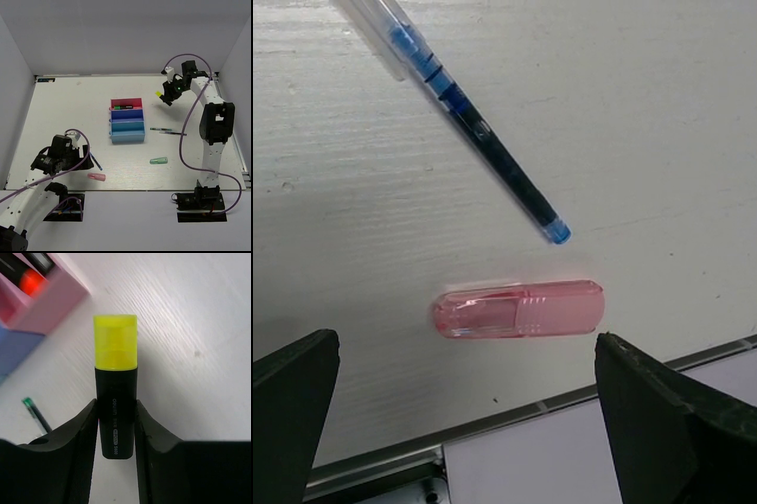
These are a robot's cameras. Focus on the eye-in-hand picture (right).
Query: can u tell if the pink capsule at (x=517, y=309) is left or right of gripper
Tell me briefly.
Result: Confirmed: right.
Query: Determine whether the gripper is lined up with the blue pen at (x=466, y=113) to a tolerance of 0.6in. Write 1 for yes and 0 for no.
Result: 0
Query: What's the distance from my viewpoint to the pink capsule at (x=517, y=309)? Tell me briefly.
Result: About 8.5in from the camera.
